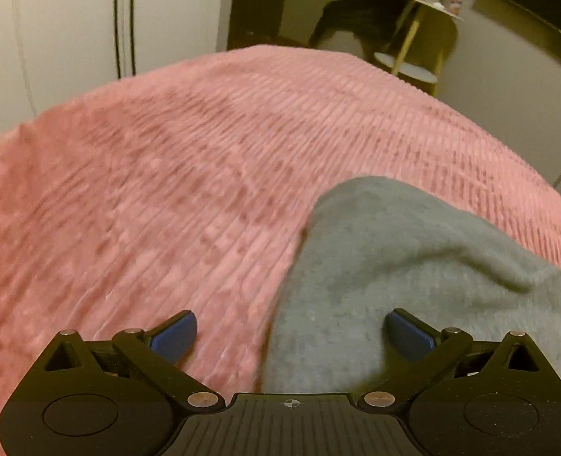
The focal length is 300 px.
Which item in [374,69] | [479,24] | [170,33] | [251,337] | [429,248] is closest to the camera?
[429,248]

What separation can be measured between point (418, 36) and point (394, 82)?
142.4 cm

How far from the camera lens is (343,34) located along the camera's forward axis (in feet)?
4.787

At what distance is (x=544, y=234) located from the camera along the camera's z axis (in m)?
0.270

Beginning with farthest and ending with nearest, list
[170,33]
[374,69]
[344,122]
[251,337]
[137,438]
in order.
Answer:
[170,33], [374,69], [344,122], [251,337], [137,438]

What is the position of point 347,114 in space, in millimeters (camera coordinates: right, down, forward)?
(85, -148, 364)

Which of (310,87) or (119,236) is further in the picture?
(310,87)

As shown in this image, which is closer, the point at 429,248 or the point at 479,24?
the point at 429,248

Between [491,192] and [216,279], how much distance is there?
334mm

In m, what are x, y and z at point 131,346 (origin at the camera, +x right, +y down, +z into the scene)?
(-0.046, 0.036, 0.079)

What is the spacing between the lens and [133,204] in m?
0.222

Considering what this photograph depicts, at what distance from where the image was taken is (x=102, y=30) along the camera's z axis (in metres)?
0.766

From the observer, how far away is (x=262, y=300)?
0.629 feet

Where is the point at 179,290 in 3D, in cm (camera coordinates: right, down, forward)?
(-6.6, 4.0, 18.6)

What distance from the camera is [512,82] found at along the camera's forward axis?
46.94 inches

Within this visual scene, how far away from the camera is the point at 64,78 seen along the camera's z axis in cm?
78.2

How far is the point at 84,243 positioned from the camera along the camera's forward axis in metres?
0.191

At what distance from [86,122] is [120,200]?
0.159 m

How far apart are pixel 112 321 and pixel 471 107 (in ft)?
6.511

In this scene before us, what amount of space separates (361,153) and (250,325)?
22.0cm

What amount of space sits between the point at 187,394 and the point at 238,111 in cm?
32.3

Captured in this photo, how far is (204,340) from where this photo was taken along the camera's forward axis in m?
0.169

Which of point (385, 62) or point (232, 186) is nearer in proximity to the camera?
point (232, 186)
